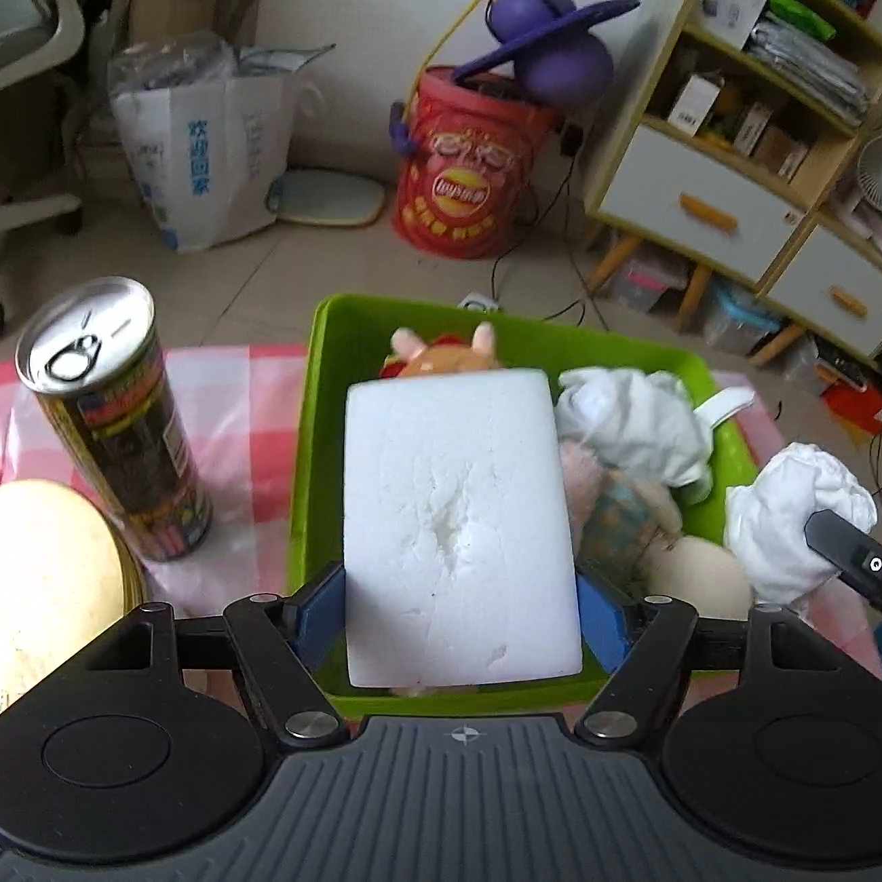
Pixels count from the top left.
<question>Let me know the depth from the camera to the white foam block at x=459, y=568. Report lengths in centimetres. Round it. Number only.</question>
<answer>12</answer>
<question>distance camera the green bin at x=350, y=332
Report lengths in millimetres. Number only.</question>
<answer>259</answer>
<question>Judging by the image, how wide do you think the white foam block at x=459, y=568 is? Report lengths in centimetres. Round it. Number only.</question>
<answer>6</answer>
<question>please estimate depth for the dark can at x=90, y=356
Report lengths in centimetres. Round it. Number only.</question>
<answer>12</answer>
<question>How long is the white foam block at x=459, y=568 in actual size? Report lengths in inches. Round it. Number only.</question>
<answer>3</answer>
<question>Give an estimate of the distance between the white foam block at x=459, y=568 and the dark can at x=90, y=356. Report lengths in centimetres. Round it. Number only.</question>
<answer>13</answer>
